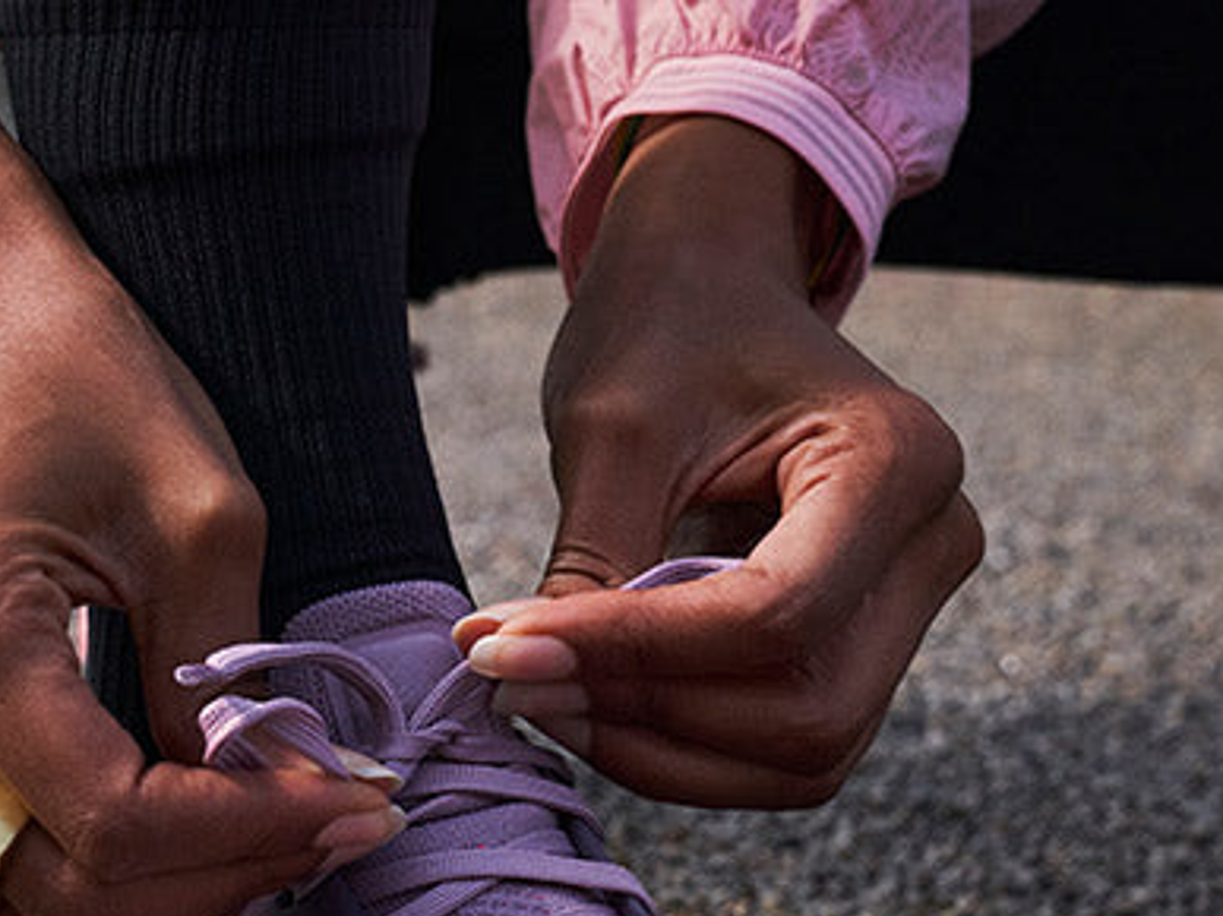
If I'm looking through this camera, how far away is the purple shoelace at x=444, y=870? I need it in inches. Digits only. 25.6
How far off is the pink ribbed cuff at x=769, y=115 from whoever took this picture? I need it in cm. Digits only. 69.1
